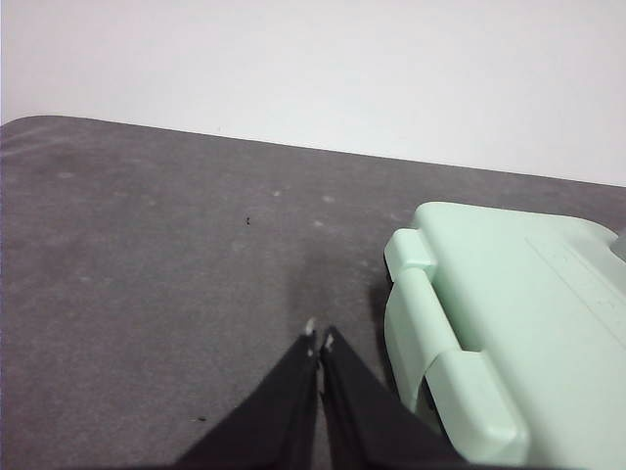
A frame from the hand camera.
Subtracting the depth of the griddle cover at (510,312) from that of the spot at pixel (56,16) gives 14.3 inches.
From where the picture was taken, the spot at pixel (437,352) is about 8.6 inches away.
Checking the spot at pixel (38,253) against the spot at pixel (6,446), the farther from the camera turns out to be the spot at pixel (38,253).
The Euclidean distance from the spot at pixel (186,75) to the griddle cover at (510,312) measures 22.6 inches.
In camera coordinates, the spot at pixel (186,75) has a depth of 25.4 inches.
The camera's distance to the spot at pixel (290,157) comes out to 25.8 inches.
